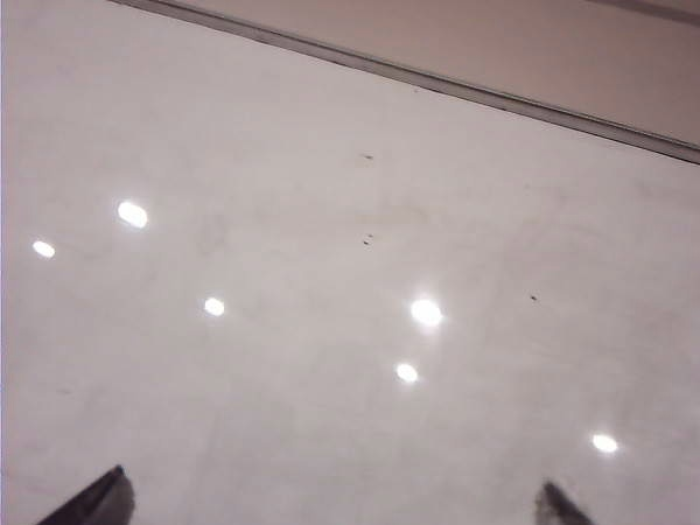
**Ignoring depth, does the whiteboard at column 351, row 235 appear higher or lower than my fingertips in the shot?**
higher

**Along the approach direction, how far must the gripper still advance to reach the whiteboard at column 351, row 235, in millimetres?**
283 mm

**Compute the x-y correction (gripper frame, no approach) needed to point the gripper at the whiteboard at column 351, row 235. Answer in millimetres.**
18 mm to the left / 93 mm down

